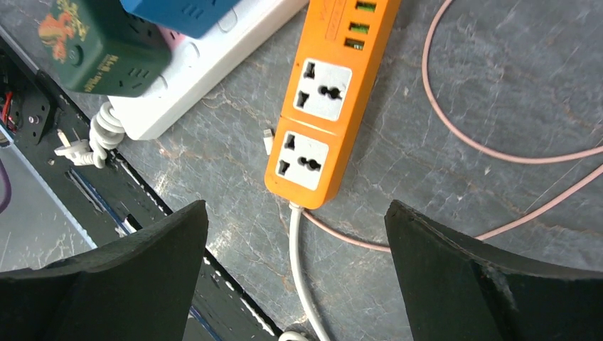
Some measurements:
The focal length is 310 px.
The orange power strip @ (348, 25) is where the white power strip @ (206, 58) has to end up. Which way does it move, left or right?
right
Horizontally in the image, which side of the blue cube adapter @ (189, 17) is the gripper on?
right
Which side of the green cube adapter @ (107, 49) is the orange power strip @ (348, 25) on in the image, left or right?
right
